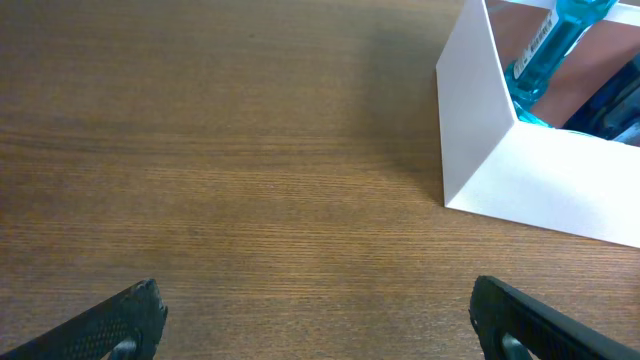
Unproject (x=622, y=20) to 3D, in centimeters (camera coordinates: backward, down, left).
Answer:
(-29.3, -14.6, -27.3)

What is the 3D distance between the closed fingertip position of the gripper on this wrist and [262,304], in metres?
0.115

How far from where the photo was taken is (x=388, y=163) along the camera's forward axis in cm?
27.3

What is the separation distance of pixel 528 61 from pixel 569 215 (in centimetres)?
13.6

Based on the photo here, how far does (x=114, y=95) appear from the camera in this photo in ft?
0.942

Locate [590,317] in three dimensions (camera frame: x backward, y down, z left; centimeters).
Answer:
(-21.3, 9.1, -17.8)

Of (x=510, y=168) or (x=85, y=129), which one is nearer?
(x=510, y=168)

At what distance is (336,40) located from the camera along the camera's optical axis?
37.4 centimetres

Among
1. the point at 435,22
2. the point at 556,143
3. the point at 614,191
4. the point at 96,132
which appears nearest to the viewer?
the point at 556,143

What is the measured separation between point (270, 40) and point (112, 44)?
161 mm

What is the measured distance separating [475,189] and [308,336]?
0.148m

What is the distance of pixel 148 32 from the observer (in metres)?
0.347

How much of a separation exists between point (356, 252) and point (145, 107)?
0.219 meters

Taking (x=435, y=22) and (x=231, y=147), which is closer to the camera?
(x=231, y=147)

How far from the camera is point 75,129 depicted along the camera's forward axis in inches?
10.24

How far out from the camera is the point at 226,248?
0.215 m

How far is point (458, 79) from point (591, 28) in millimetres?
148

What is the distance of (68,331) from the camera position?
2.50 inches

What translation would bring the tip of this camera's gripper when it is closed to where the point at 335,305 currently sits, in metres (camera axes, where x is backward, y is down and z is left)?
(-0.106, 0.044, -0.009)

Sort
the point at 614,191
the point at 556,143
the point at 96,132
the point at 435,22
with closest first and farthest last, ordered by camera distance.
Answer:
the point at 556,143, the point at 614,191, the point at 96,132, the point at 435,22

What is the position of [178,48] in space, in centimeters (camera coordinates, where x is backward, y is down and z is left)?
(-33.5, -13.7, 14.9)

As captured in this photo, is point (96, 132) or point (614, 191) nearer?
point (614, 191)

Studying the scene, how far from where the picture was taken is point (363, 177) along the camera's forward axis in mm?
261

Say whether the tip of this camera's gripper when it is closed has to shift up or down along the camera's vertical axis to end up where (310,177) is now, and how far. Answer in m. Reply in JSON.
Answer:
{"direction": "up", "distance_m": 0.036}

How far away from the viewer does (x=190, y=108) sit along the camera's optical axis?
0.287 m

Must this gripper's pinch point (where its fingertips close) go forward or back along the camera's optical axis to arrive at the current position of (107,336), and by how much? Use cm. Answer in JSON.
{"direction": "back", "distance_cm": 2.4}
